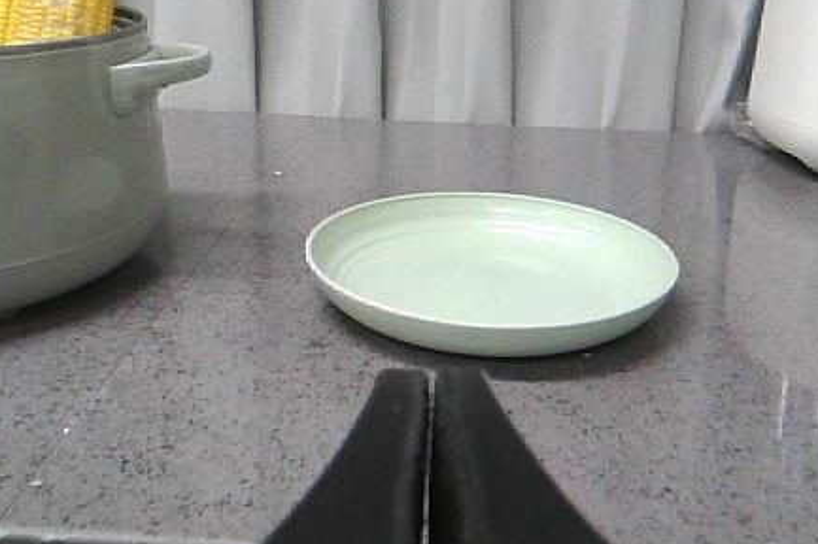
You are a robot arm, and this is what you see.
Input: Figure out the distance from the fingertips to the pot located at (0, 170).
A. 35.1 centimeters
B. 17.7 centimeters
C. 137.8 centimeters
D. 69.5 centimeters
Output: A
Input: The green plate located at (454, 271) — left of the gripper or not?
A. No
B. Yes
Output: A
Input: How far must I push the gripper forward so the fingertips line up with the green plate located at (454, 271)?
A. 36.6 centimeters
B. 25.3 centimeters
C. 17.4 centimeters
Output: A
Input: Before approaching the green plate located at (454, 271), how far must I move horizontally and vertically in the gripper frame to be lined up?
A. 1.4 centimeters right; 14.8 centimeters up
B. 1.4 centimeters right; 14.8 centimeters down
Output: B
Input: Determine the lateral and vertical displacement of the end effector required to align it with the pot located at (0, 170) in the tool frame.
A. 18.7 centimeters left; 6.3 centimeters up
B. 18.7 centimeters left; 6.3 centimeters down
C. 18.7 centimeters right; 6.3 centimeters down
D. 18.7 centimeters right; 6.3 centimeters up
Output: B
